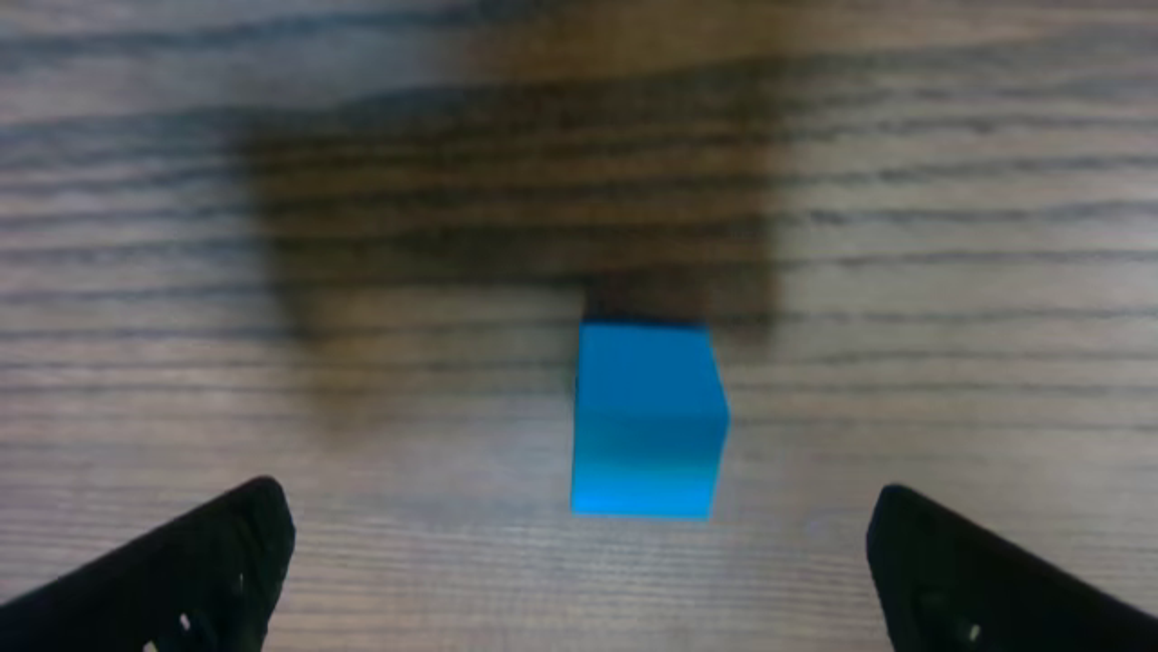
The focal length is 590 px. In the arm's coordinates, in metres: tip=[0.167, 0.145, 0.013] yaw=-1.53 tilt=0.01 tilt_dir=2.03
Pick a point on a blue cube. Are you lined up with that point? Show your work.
Blue cube: at (648, 421)
Spot straight below the gripper: (579, 483)
Error right in the image ≈ 0.012 m
Error up in the image ≈ 0.015 m
Image right, in the arm's axes = (cos(yaw), sin(yaw)) = (cos(-1.53), sin(-1.53)) = (0.041, -0.999)
Image up, in the arm's axes = (-sin(yaw), cos(yaw)) = (0.999, 0.041)
Move = error right × image right + error up × image up = 0.012 × (0.041, -0.999) + 0.015 × (0.999, 0.041) = (0.015, -0.011) m
Goal = tip + move = (0.167, 0.145) + (0.015, -0.011) = (0.182, 0.134) m
Distance to move = √(0.015² + (-0.011)²) = 0.019 m
Lined up (within 0.02 m)? 0.019 < 0.02, so yes
